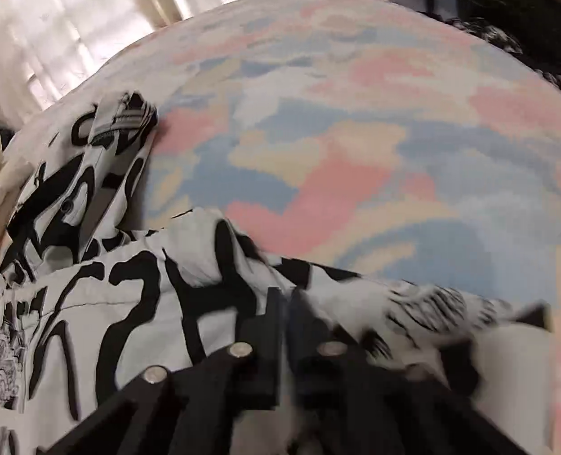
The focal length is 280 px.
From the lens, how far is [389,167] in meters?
0.173

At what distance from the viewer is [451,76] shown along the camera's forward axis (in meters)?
0.212

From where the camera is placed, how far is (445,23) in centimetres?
54.0

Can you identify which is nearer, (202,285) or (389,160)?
(202,285)

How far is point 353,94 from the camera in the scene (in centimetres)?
23.1

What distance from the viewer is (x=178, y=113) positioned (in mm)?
301

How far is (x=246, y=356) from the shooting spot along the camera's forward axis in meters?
0.076

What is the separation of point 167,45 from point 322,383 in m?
0.770

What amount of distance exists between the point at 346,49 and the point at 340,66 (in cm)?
5.3

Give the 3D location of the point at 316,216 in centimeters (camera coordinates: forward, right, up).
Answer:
(16.9, 2.2, 0.7)

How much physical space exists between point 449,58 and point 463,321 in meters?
0.299

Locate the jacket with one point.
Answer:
(112,309)

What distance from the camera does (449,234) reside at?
134 mm

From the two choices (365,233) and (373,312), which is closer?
(373,312)

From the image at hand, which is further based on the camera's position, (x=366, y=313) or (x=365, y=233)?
(x=365, y=233)

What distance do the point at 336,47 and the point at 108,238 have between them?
34.3 cm

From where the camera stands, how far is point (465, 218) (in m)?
0.135

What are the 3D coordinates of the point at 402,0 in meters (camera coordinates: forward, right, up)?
(0.686, 0.455, 0.850)
